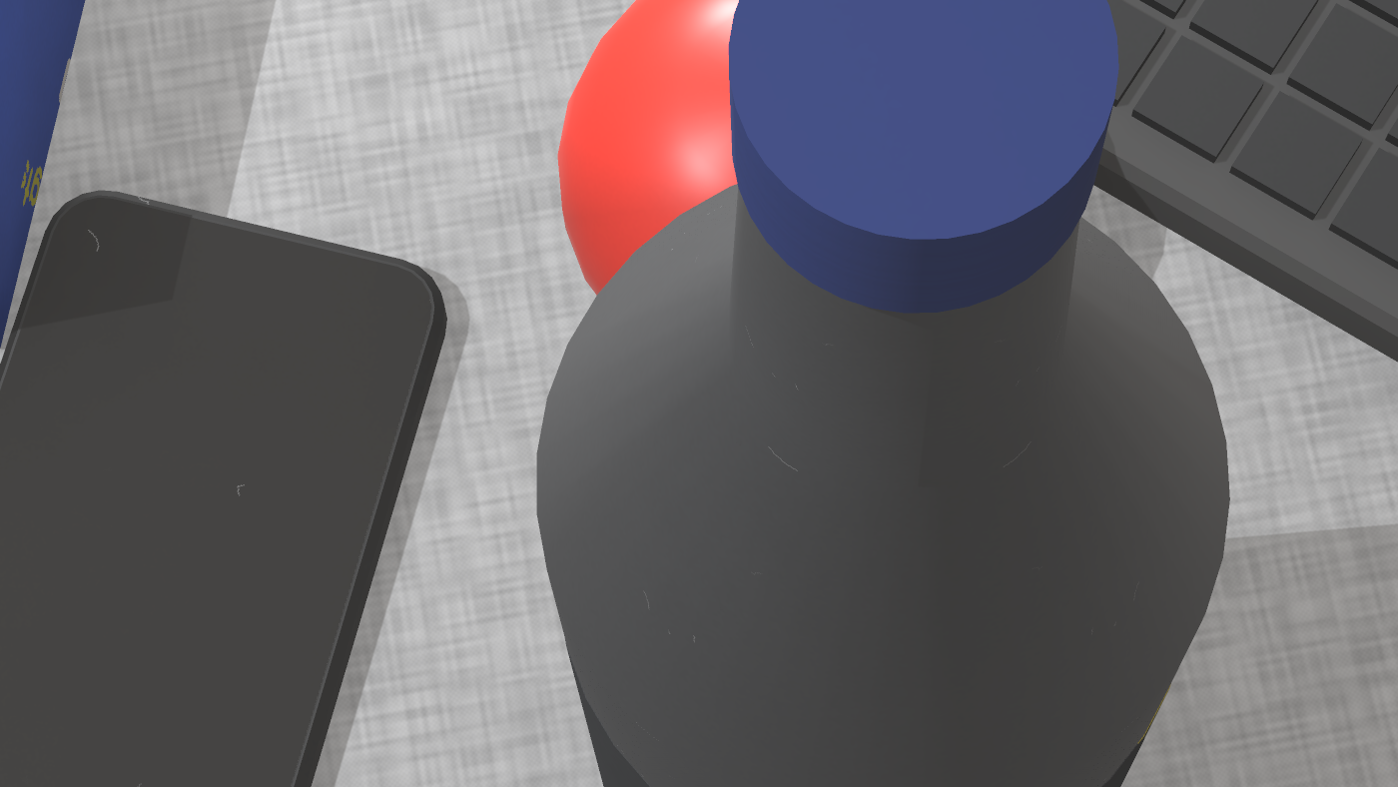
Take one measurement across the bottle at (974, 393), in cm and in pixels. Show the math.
True size ≈ 7.2 cm
Endpoints: (548, 393), (1213, 393)
Size in pixels = 1213 - 548 = 665 px
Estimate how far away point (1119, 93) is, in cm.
56.2
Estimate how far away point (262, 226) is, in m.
0.57
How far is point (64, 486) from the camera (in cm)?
55.5
